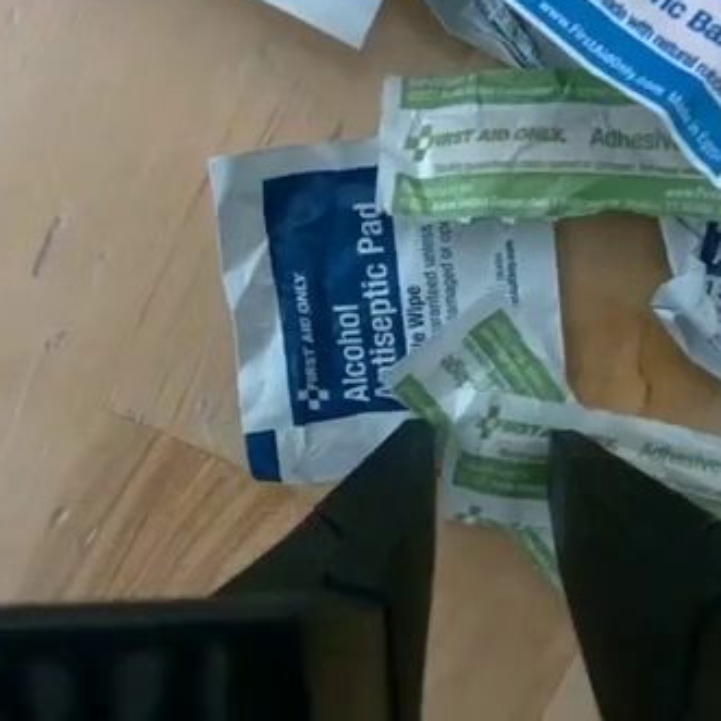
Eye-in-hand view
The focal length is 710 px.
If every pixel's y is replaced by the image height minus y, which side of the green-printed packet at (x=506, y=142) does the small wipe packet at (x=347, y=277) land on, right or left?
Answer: left
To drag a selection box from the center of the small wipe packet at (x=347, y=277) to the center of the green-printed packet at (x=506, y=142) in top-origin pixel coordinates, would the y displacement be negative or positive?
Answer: negative
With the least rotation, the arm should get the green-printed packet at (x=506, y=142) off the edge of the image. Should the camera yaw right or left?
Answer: left
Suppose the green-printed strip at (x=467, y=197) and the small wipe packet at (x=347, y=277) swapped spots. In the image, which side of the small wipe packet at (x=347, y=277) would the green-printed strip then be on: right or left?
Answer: left
